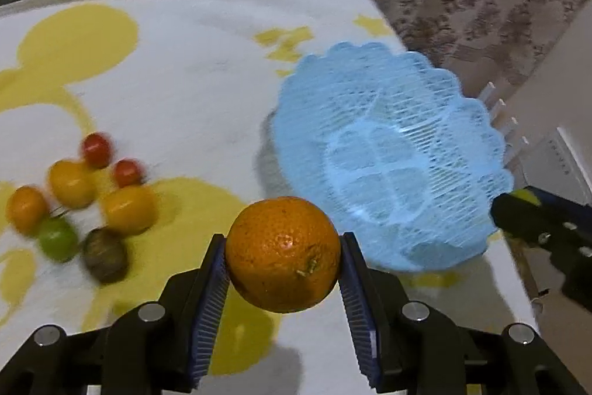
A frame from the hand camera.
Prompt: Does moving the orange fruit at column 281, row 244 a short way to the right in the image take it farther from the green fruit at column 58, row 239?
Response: Yes.

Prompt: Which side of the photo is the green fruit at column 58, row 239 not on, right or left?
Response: Right.

